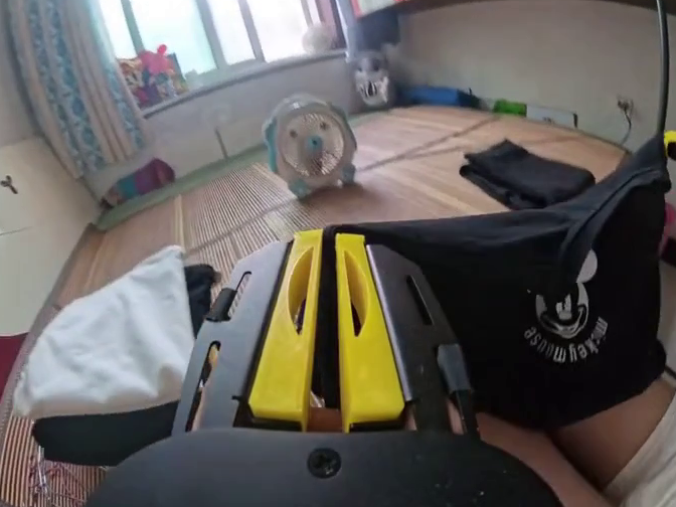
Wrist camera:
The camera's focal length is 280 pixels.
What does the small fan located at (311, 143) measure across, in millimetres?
332mm

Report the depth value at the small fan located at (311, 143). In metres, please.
0.996m

